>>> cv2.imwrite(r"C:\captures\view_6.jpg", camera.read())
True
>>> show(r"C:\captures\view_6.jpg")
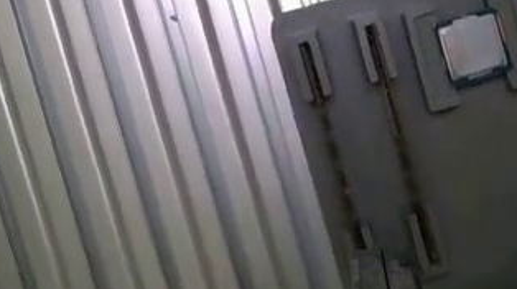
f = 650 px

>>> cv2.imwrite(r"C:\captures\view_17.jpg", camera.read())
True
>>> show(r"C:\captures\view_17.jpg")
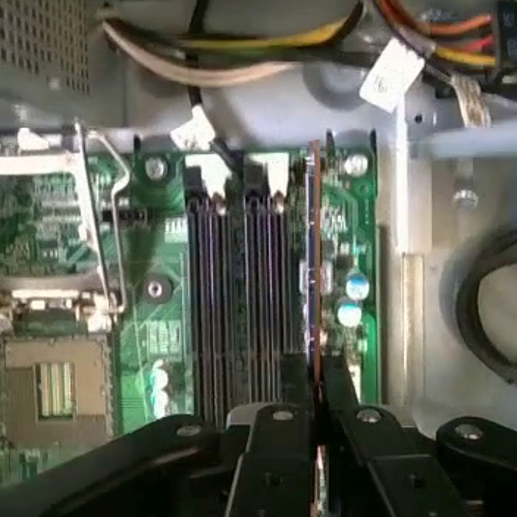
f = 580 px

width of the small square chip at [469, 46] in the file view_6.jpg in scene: 0.034 m.
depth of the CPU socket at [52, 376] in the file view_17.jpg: 0.211 m.
